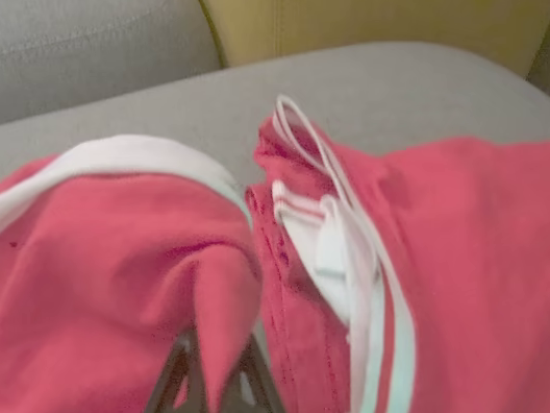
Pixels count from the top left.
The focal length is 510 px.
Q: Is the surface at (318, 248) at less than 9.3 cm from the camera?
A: no
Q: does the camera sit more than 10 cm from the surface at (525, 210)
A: yes
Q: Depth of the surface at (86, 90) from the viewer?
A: 47.6 cm
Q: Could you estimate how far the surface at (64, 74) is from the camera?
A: 46.6 cm
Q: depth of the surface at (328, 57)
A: 36.3 cm
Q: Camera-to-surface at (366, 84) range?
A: 33.2 cm
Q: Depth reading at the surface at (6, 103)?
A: 45.4 cm
